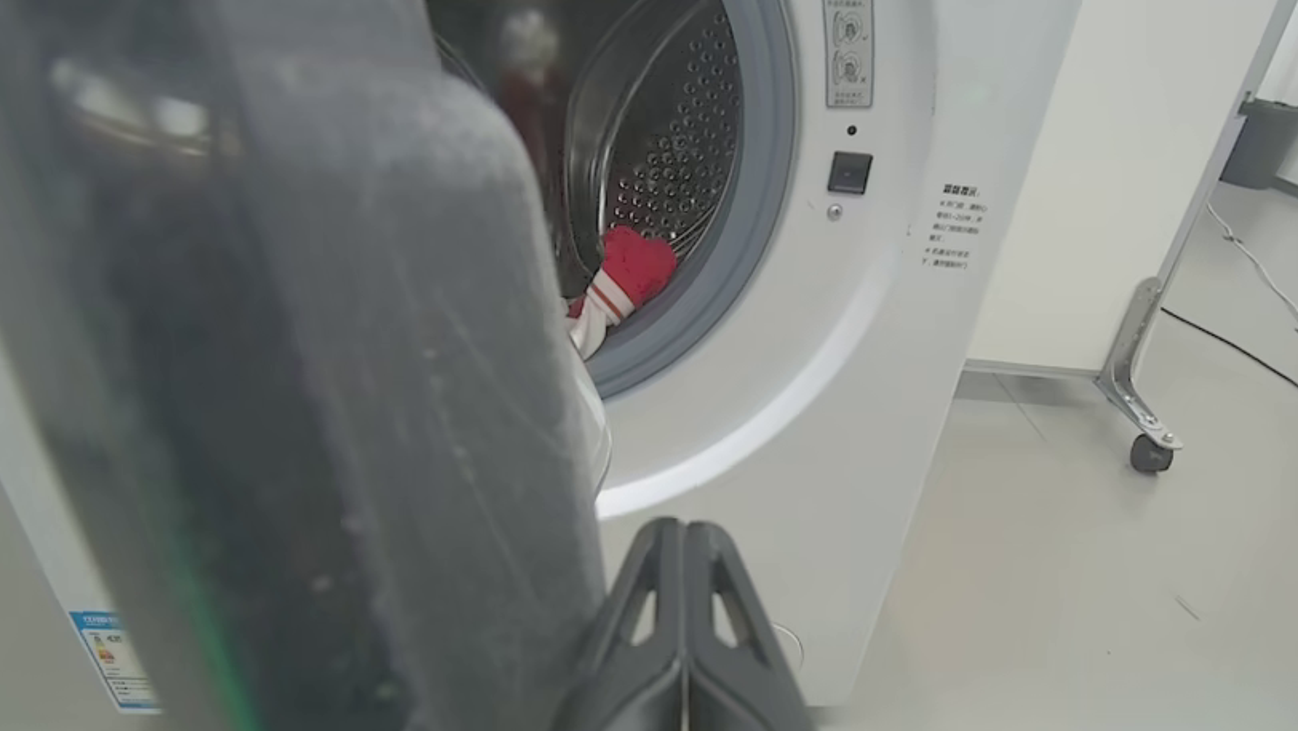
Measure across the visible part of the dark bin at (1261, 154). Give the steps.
Physical size ≈ 29.4 cm
Edge pixels: (1252, 188), (1276, 103)
Size in pixels = √((1276 - 1252)² + (188 - 103)²) = 88 px
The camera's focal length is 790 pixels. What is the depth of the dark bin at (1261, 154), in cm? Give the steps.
Depth = focal length × physical size / size in pixels = 790 × 29.4 / 88 = 263.9 cm
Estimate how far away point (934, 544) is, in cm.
93.1
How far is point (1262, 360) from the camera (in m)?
1.557
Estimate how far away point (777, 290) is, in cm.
45.4
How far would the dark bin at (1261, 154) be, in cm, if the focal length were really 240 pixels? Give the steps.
Depth = focal length × physical size / size in pixels = 240 × 29.4 / 88 = 80.2 cm
